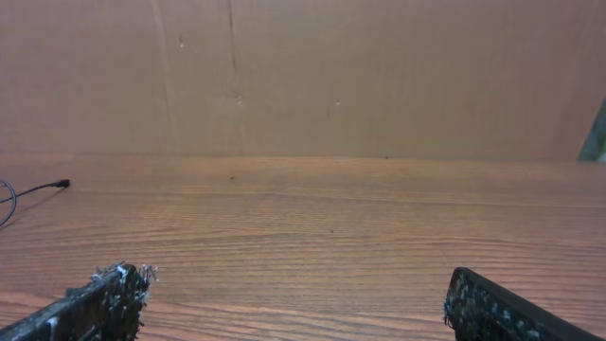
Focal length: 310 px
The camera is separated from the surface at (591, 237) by 384 mm.
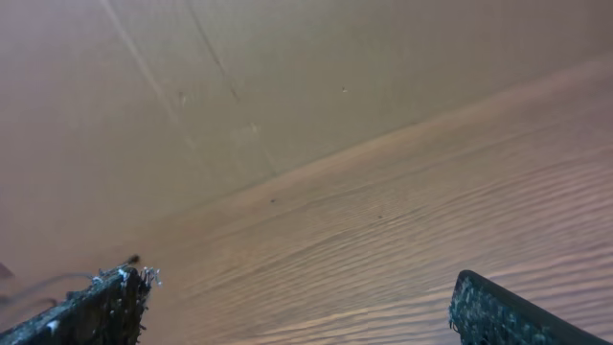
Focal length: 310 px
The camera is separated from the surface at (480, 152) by 425 mm.
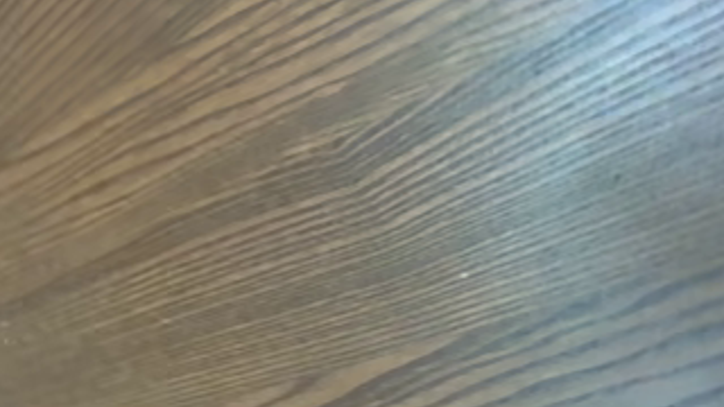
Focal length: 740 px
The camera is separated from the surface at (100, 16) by 349 mm.
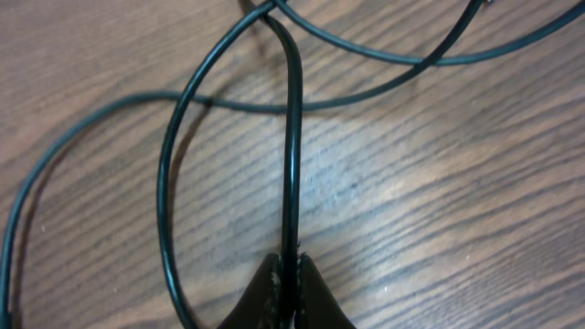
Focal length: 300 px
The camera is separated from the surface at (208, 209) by 148 mm.
